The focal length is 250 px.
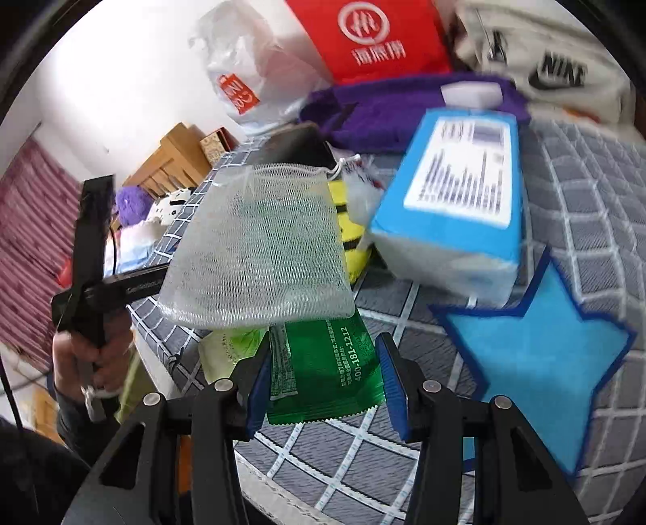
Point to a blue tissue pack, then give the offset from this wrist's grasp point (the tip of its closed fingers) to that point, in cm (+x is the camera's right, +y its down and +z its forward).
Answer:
(456, 202), offset (7.1, -7.7, -0.7)

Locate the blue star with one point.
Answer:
(537, 355)

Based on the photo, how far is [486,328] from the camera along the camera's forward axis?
131mm

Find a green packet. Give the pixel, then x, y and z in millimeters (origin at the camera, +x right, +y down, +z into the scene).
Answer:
[319,364], at (-4, 38, 102)

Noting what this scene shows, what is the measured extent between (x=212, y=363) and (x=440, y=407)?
17.9 cm

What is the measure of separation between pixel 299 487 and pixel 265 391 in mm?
107

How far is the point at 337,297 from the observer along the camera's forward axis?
96 millimetres

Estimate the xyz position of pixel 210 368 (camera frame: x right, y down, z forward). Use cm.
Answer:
(-9.8, 7.8, 18.0)

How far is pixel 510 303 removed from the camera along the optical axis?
0.131 metres

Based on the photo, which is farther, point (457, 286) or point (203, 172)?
point (203, 172)

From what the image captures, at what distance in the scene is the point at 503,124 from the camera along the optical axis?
5.32 inches

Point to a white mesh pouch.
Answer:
[259, 250]

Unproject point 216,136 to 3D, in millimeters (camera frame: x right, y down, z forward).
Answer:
(-418, -515, 756)

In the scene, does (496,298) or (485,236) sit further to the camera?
(496,298)

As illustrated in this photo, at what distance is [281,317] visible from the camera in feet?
0.324

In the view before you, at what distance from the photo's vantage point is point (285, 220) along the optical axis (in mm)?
116

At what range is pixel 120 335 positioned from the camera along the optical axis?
6.33 inches

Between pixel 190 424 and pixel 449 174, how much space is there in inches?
7.09

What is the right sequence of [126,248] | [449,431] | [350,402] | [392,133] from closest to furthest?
[449,431], [350,402], [392,133], [126,248]

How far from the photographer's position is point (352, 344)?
107mm

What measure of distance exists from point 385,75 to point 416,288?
0.402 meters
